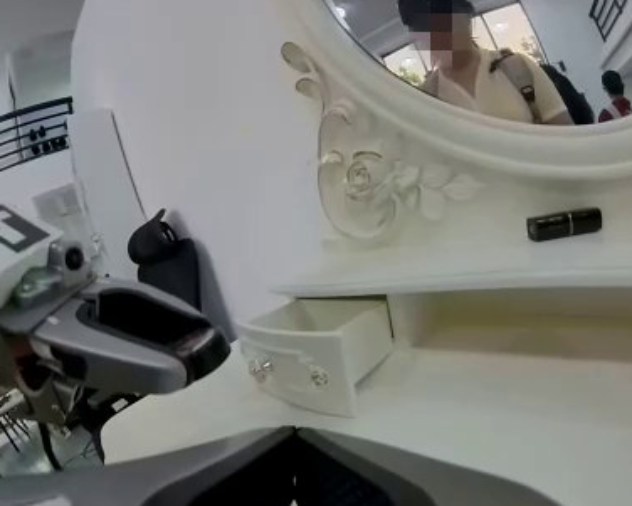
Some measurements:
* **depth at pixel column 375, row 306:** 259 mm
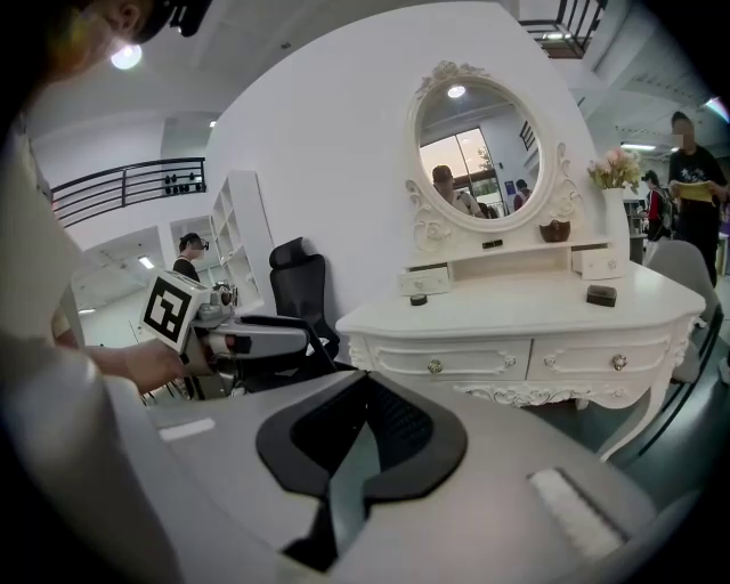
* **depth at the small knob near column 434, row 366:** 355 mm
